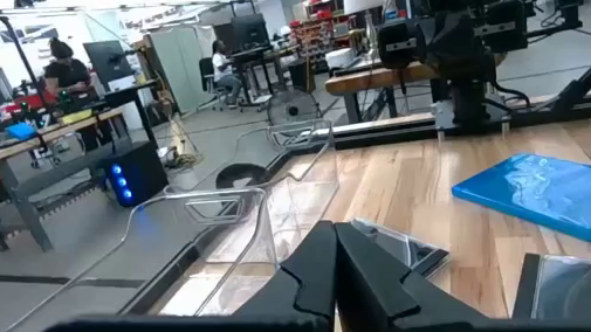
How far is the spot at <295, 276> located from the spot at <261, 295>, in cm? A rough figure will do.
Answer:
Roughly 1 cm in a straight line.
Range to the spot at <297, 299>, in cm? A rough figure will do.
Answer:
Around 6 cm.
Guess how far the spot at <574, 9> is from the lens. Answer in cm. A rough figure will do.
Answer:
Close to 155 cm.
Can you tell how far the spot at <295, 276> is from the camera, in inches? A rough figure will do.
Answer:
The depth is 3 in.
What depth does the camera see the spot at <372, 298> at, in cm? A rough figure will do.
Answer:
The spot at <372, 298> sits about 7 cm away.
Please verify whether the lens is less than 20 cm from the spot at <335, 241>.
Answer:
Yes.
